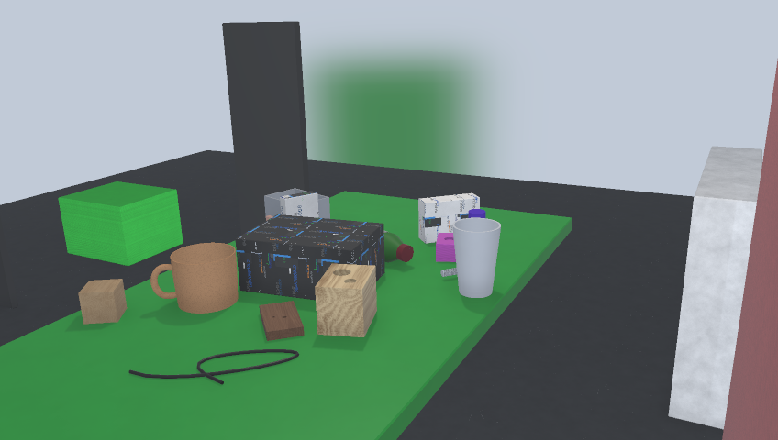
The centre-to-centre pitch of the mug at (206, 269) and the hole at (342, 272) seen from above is 0.230 m.
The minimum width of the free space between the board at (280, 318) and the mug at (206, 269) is 0.057 m.
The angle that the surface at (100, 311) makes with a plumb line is 0°.
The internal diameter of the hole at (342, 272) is 0.026 m.
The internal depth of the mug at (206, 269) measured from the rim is 0.078 m.
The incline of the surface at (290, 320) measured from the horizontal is 1°.
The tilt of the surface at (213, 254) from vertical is 1°.
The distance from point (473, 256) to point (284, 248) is 0.290 m.
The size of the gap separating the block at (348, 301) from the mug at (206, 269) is 0.155 m.
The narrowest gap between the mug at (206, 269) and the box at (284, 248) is 0.008 m.
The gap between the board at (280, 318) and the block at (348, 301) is 0.019 m.
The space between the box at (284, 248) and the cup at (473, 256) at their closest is 0.129 m.
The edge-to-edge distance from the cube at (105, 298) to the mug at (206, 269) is 0.044 m.
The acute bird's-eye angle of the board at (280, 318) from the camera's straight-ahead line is 16°.
